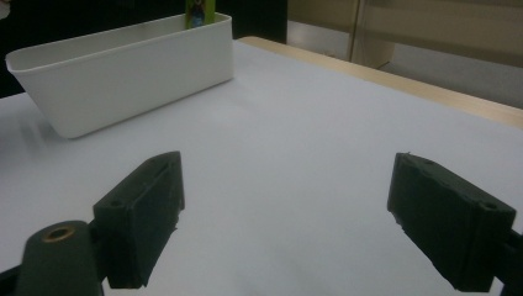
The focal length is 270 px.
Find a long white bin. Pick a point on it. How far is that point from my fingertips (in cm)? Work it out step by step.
Where the fingertips would meet: at (282, 163), depth ~ 11.2 cm
Long white bin: at (99, 77), depth ~ 31.8 cm
Ahead = object depth - fingertip depth = 31.8 - 11.2 = 20.6 cm
Right of the fingertips ~ -20.2 cm
Down from the fingertips ~ -9.1 cm
Total distance = sqrt(ahead**2 + right**2 + down**2) = sqrt(20.6**2 + (-20.2)**2 + (-9.1)**2) = 30.3 cm
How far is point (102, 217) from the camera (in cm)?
6.1
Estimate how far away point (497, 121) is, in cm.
35.2
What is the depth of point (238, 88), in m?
0.425
